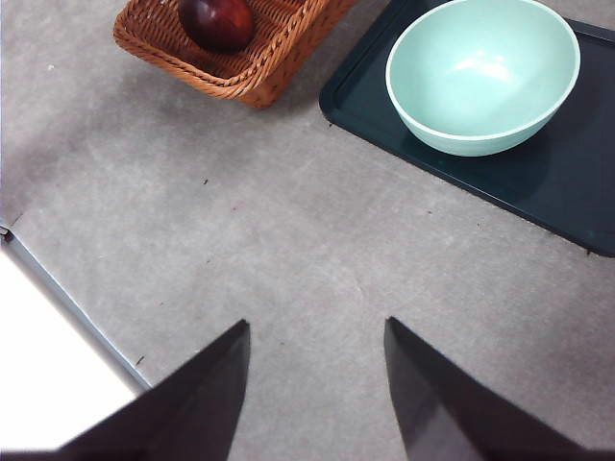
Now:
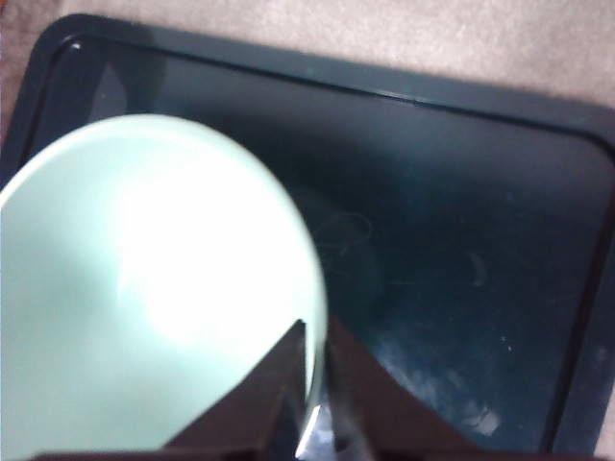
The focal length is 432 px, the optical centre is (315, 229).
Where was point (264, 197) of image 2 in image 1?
[561, 28]
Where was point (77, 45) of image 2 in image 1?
out of view
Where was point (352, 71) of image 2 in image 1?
[581, 28]
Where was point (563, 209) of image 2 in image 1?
out of view
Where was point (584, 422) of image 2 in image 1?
out of view
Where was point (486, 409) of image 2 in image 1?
out of view
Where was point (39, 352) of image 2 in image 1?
[406, 90]
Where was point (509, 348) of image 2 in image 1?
out of view
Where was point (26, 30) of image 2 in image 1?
out of view
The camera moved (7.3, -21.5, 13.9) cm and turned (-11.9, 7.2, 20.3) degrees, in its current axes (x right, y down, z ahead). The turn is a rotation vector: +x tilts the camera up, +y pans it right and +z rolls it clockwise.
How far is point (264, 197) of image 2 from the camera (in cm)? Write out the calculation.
Match in image 1: (561, 28)
Lens distortion: small
Without the rotation = (561, 28) rotated by (11.9, -7.2, -20.3) degrees = (418, -153)
Parallax in y = -153 − 197 = -350 px
Pixels from centre = -153 − 229 = -382 px
Depth = (focal length × move down − pixels from centre × move ahead) / parallax = (432 × (-21.5) − (-382) × 13.9) / (-350) = (-9288 − (-5309.8)) / (-350) = -3978.2 / (-350) = 11.4 cm
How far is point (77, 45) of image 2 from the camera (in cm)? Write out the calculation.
Match in image 1: out of view, so can't triangulate
Depth by eye ≈ 20.6 cm
